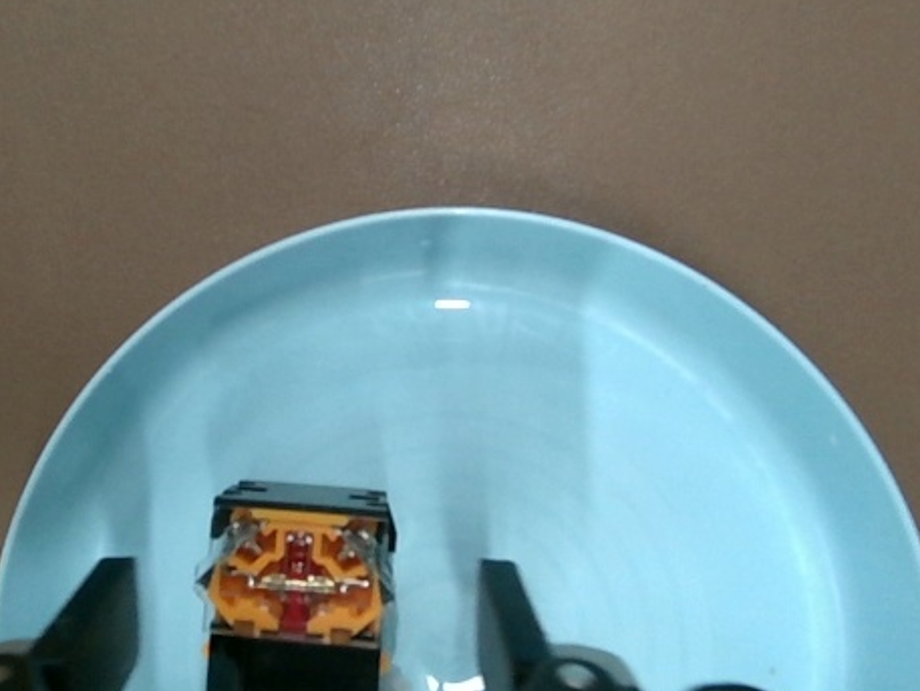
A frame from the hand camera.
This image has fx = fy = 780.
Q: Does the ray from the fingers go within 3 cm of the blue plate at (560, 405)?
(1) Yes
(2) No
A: 2
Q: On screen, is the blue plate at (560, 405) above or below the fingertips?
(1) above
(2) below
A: 1
